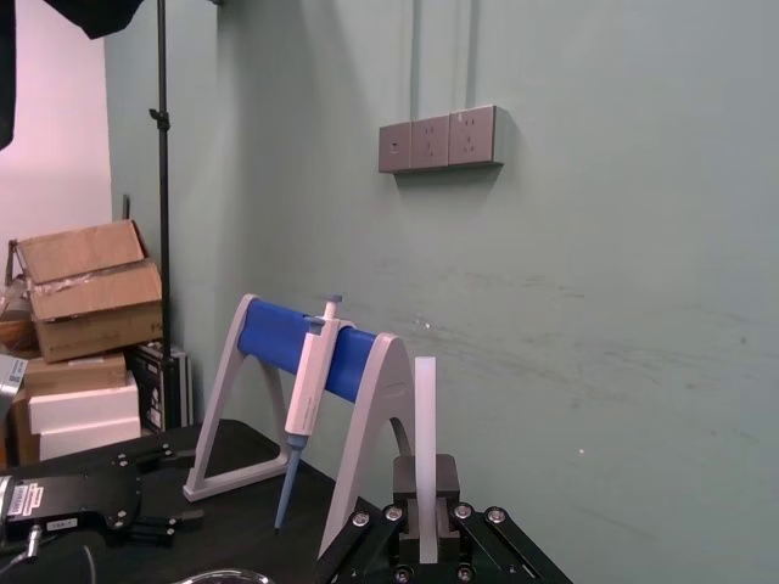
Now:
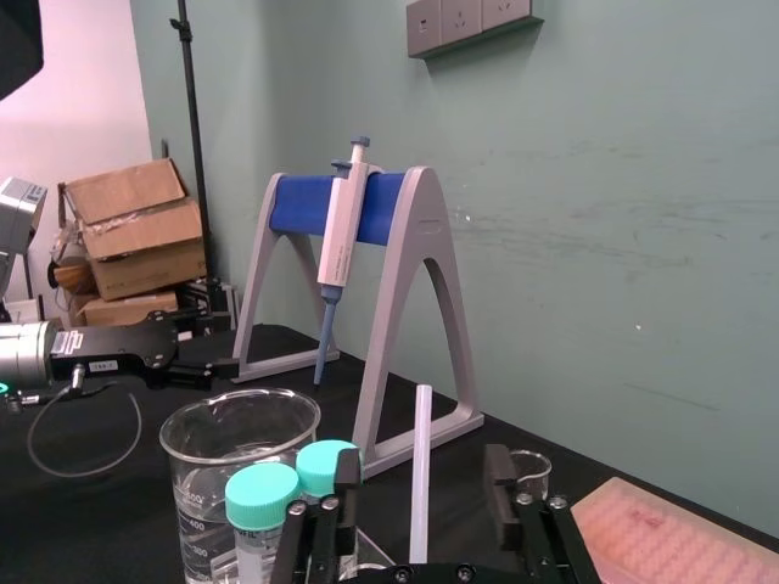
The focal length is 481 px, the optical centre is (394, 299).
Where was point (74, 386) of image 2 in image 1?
[30, 554]
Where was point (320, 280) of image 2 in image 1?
[288, 428]
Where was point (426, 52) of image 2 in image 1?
[396, 171]
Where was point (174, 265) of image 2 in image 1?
[126, 327]
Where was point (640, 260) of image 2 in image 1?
[584, 391]
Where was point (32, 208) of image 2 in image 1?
[13, 392]
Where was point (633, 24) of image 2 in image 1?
[580, 184]
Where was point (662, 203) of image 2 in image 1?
[604, 343]
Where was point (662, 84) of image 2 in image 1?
[605, 239]
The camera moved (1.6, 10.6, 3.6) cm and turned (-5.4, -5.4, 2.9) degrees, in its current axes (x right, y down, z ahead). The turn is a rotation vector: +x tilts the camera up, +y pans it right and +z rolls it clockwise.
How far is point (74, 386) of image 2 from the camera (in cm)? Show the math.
Match in image 1: (30, 554)
Lens distortion: small
Corrected for the turn = (30, 554) rotated by (5.4, 5.4, -2.9) degrees = (121, 500)
Shift in y = 500 - 386 = 114 px
Pixels from centre = 500 - 299 = 201 px
Depth = (focal length * move down - pixels from centre * move ahead) / shift = (481 * 10.6 - 201 * 3.6) / 114 = (5098.6 - 723.6) / 114 = 4375 / 114 = 38.4 cm
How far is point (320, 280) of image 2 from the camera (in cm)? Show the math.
Match in image 1: (288, 428)
Lens distortion: small
Corrected for the turn = (288, 428) rotated by (5.4, 5.4, -2.9) degrees = (342, 383)
Shift in y = 383 - 280 = 103 px
Pixels from centre = 383 - 299 = 84 px
Depth = (focal length * move down - pixels from centre * move ahead) / shift = (481 * 10.6 - 84 * 3.6) / 103 = (5098.6 - 302.4) / 103 = 4796.2 / 103 = 46.6 cm
